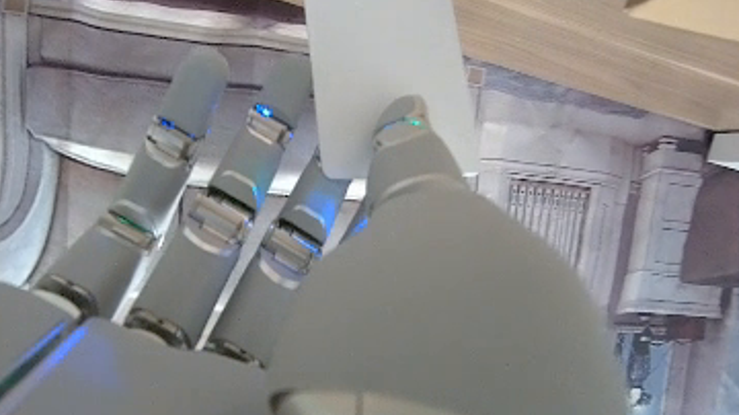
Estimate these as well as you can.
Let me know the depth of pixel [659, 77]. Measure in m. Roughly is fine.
about 0.63m
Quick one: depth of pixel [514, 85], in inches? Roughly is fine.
about 28in
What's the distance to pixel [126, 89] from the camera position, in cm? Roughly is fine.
about 53cm
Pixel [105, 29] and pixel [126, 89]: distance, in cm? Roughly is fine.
about 7cm
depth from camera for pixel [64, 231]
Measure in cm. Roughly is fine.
about 52cm
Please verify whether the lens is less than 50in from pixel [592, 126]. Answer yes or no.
yes
